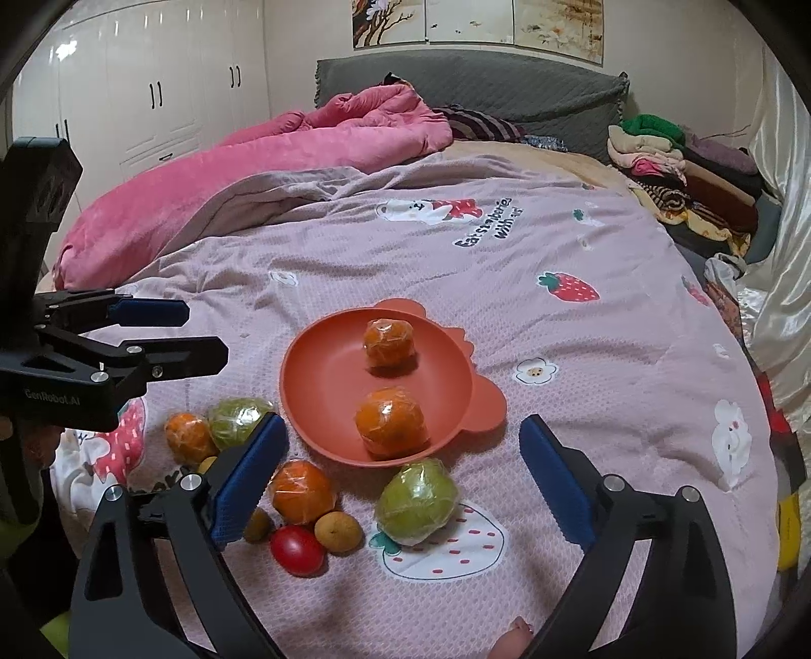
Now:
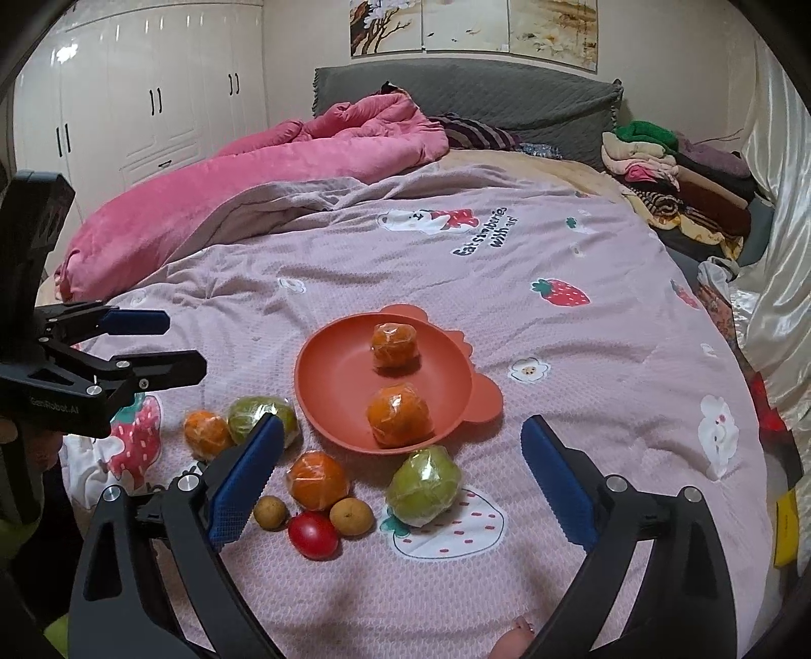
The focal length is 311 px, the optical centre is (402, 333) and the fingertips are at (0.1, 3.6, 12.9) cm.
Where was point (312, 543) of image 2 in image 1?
[296, 559]
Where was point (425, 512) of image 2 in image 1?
[416, 533]
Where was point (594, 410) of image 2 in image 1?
[605, 416]
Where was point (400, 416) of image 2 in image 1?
[390, 425]
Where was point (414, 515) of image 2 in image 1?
[405, 535]
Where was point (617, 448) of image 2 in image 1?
[628, 458]
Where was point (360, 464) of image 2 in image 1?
[348, 474]
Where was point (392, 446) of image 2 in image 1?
[382, 457]
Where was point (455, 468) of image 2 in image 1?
[451, 483]
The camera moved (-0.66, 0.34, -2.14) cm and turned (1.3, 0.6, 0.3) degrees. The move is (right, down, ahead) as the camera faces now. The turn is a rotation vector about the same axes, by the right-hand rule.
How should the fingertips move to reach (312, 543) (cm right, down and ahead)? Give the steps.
Same point in image 1: (296, 559)
Lens distortion: too large to triangulate
Depth ~ 14.7 cm
Right of the camera ~ -5.3 cm
Down from the camera ~ 12.4 cm
Offset = (right, down, depth) - fingertips = (-5.3, 12.4, 14.7) - (0.1, 3.6, 12.9) = (-5.4, 8.8, 1.8) cm
Between the fingers? no
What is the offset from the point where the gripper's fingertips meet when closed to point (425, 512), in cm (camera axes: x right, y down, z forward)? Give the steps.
Same point in image 1: (416, 533)
Lens distortion: too large to triangulate
Depth ~ 15.3 cm
Right of the camera ~ 1.3 cm
Down from the camera ~ 10.0 cm
Offset = (right, down, depth) - fingertips = (1.3, 10.0, 15.3) - (0.1, 3.6, 12.9) = (1.2, 6.4, 2.4) cm
Between the fingers? no
